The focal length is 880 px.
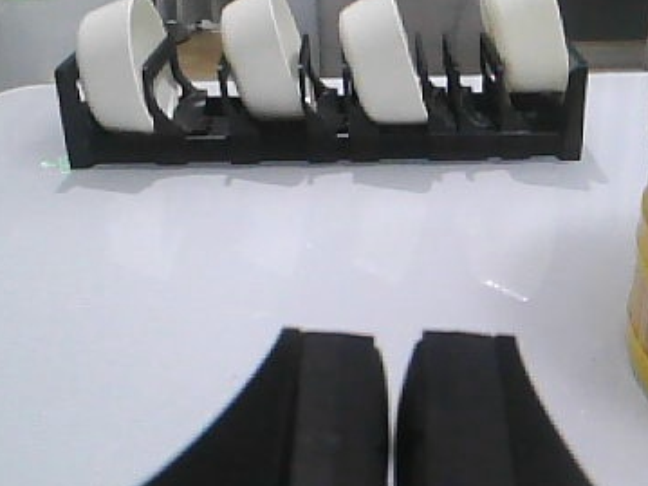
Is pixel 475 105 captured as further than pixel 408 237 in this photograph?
Yes

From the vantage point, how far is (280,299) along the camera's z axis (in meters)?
0.520

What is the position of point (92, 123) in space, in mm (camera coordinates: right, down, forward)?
(-177, -92, 697)

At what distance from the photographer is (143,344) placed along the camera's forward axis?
0.486 metres

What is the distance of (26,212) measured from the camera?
0.639 metres

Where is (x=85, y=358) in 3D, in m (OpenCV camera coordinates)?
(-0.123, 0.059, 0.477)

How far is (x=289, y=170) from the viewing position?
2.259 ft

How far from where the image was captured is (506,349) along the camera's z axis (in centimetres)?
11.0

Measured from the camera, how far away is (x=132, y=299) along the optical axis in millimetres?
529

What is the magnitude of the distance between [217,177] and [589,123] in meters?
0.329

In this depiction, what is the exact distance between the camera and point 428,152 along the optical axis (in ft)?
2.260

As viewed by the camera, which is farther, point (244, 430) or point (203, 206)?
point (203, 206)

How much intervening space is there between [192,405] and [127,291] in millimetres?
122

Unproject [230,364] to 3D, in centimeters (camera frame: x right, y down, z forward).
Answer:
(-4.8, 6.2, 46.5)

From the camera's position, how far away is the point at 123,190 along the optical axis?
665mm

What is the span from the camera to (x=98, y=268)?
564 millimetres

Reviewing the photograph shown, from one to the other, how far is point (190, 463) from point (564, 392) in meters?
0.370

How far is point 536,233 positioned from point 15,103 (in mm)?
521

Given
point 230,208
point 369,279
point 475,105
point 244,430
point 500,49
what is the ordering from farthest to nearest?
point 475,105, point 500,49, point 230,208, point 369,279, point 244,430

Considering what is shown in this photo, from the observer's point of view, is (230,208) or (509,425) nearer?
(509,425)

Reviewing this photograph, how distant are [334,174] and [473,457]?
594 mm

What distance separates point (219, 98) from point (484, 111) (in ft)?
0.759

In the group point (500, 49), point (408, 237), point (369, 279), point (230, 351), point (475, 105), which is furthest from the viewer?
point (475, 105)
